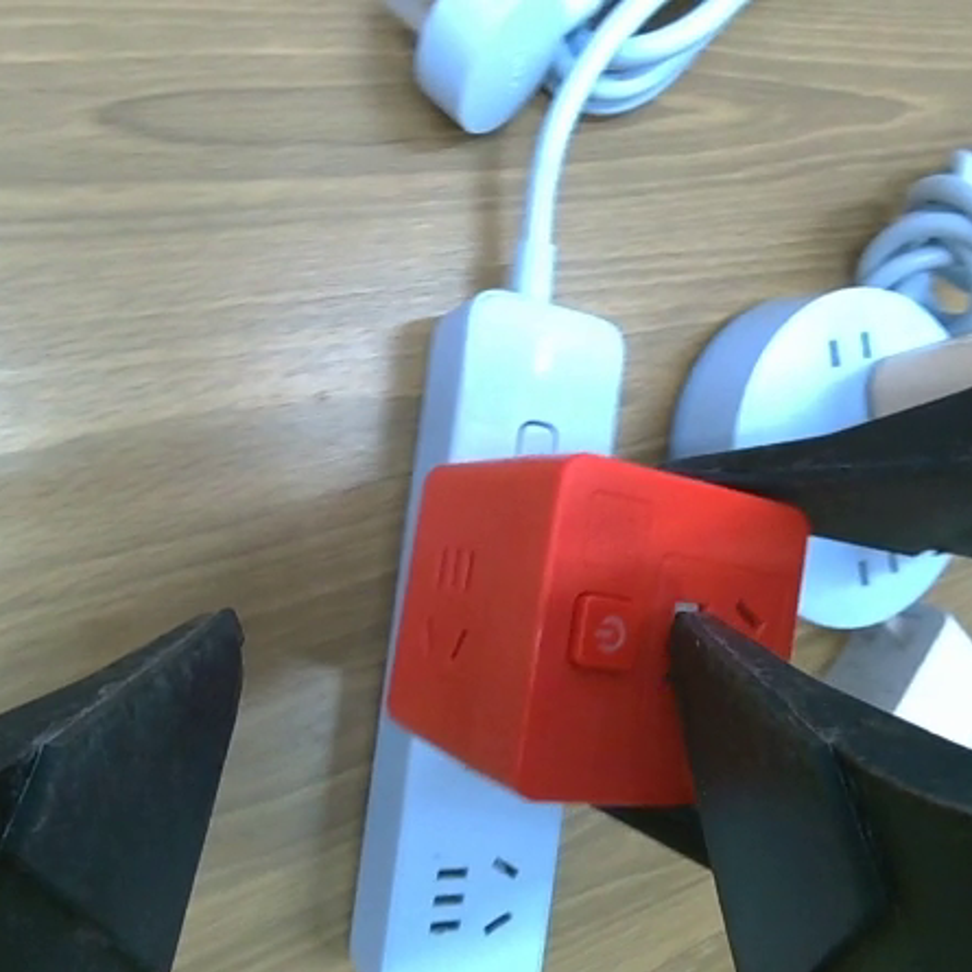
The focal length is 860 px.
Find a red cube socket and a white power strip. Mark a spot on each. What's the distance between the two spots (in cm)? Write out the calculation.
Red cube socket: pixel (553, 566), depth ~ 14.1 cm
White power strip: pixel (451, 918), depth ~ 20.1 cm
Offset in the image plane ~ 8.8 cm
Depth offset = 20.1 - 14.1 = 6.0 cm
Distance = sqrt(offset in the image plane**2 + depth offset**2) = sqrt(8.8**2 + 6.0**2) = 10.7 cm
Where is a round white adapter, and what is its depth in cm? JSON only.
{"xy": [780, 376], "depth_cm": 23.4}
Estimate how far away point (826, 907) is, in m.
0.086
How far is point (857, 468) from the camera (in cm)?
15.1
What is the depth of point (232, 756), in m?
0.204
